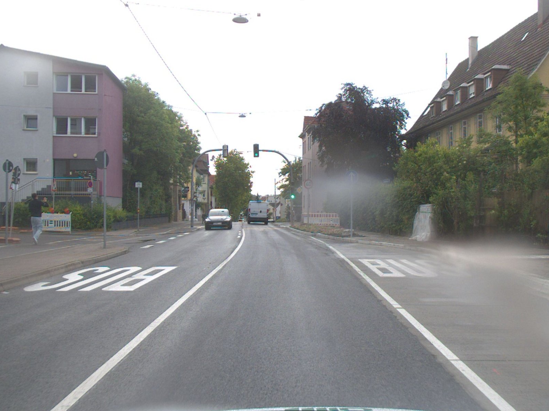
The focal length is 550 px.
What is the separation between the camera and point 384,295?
934 cm

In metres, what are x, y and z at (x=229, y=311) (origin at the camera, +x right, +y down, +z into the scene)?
(-0.66, 1.47, 8.14)

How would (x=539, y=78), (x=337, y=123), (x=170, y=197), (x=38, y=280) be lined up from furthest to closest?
(x=170, y=197)
(x=337, y=123)
(x=539, y=78)
(x=38, y=280)

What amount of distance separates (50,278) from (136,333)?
6225 millimetres

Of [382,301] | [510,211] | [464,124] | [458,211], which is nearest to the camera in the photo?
[382,301]

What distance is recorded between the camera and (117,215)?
36297mm

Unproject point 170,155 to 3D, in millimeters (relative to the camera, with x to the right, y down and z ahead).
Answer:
(-8051, -3735, 43432)

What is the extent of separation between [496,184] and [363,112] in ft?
80.9

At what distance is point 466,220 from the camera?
21482 mm

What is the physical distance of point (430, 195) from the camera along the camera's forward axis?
24458 mm

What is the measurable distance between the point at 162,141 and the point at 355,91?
15.8 meters

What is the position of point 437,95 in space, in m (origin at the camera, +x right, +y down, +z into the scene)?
(14.76, -9.53, 49.32)

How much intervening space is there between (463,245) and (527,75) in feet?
47.5

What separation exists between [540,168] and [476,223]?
3.50m

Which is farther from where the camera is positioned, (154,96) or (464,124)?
(154,96)

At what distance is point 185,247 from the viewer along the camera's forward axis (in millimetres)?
20638

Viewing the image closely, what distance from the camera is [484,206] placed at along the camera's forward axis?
2043 cm

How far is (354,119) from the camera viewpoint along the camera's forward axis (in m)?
43.7

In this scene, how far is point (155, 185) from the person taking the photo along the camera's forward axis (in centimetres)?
5012

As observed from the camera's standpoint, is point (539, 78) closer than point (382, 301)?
No

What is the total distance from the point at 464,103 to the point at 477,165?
15417 mm

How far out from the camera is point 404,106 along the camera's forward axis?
1687 inches

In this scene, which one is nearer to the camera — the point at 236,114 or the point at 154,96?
the point at 236,114
